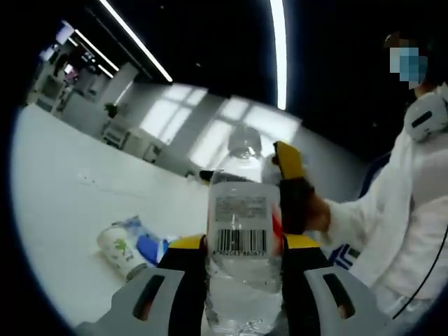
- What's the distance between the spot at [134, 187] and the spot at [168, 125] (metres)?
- 3.291m.
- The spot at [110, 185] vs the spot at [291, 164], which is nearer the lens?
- The spot at [291, 164].
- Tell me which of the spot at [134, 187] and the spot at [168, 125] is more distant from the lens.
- The spot at [168, 125].
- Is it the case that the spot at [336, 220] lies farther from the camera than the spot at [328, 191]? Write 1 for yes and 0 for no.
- 0
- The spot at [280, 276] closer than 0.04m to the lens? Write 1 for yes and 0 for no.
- 0
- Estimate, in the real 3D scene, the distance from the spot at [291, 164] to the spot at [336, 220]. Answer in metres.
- 0.185m.
